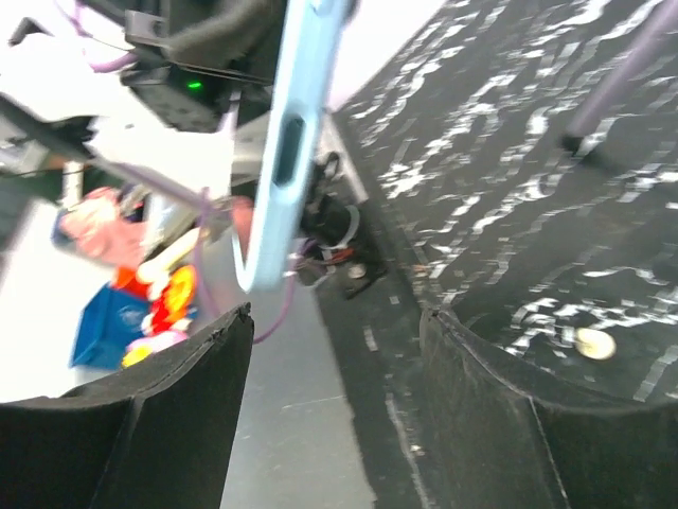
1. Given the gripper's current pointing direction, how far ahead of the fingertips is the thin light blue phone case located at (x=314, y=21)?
around 41 mm
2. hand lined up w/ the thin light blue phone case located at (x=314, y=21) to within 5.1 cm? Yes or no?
no
